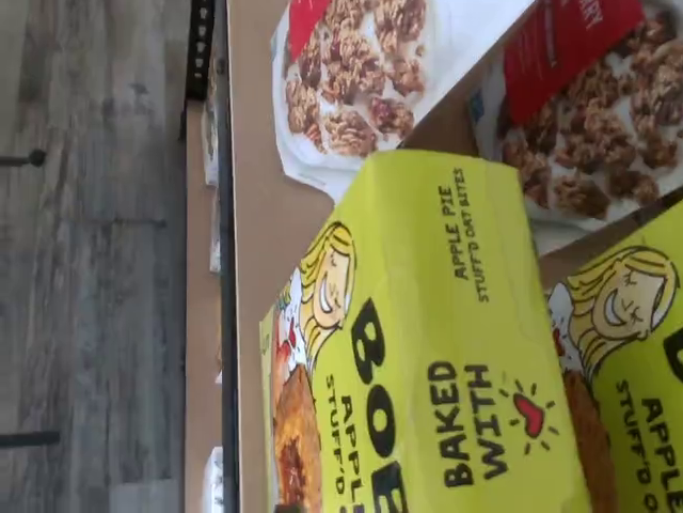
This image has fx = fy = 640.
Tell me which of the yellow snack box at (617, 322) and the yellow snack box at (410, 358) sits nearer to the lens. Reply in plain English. The yellow snack box at (410, 358) is closer to the camera.
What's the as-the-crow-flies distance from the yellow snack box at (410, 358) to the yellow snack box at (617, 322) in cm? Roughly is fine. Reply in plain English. Straight line: 12cm.
